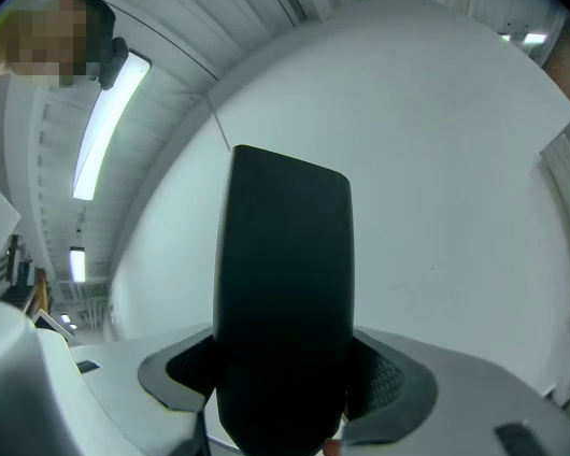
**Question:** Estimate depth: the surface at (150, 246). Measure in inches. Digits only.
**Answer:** 42.6

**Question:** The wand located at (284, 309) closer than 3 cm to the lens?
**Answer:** no

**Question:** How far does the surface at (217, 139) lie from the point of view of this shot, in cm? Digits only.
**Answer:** 83.6

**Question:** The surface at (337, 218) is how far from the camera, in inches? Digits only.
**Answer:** 3.6

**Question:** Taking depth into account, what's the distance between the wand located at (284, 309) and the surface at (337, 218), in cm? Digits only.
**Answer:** 5.8

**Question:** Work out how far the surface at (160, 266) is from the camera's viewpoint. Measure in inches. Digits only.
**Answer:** 37.7

